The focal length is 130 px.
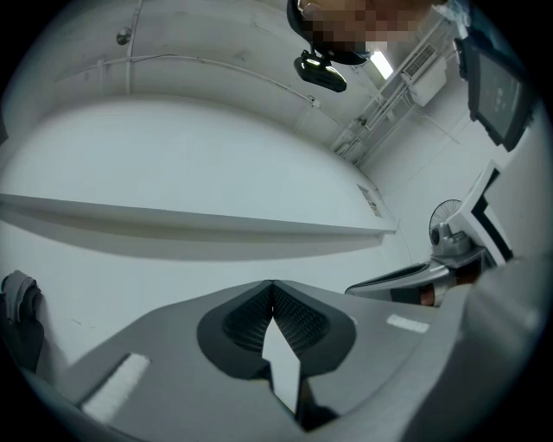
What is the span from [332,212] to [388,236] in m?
1.84

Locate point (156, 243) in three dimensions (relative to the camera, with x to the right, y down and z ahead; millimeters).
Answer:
(-559, 109, 484)

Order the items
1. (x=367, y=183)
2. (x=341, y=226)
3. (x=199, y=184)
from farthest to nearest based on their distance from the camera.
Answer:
(x=367, y=183) → (x=341, y=226) → (x=199, y=184)

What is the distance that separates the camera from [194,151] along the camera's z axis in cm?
64.9

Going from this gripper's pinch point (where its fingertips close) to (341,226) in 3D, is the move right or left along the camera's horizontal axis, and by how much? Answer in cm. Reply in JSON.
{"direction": "right", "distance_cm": 49.9}

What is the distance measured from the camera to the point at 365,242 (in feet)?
4.41

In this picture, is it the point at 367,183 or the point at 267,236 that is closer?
the point at 267,236

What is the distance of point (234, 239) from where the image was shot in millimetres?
685

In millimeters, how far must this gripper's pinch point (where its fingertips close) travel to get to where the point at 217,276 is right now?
564

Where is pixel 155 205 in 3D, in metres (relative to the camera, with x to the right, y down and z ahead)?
(-0.480, -0.064, 0.413)

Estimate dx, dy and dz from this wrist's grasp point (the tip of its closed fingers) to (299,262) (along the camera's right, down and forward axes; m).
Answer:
(0.143, 0.215, 0.688)

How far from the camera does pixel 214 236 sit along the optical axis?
0.64 meters

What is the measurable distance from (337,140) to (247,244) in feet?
7.78

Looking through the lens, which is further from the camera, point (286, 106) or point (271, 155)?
point (286, 106)

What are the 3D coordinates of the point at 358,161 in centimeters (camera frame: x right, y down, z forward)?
(183.1, -133.0, 246.0)

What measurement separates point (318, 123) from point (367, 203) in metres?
1.44

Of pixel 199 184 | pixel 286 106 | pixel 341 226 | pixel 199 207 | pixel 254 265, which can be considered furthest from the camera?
pixel 286 106

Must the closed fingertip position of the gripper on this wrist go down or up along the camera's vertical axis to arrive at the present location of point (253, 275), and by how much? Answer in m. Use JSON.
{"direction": "down", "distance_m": 0.230}

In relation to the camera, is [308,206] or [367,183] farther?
[367,183]

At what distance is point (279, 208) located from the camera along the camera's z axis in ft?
2.34

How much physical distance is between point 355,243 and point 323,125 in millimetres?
1862

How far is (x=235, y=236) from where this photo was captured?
0.69 meters

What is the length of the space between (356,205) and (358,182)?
845 millimetres

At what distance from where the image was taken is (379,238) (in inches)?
63.98

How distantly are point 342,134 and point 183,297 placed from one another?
2.78 metres

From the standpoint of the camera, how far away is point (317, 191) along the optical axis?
3.345 feet

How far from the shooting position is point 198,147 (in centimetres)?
68.0
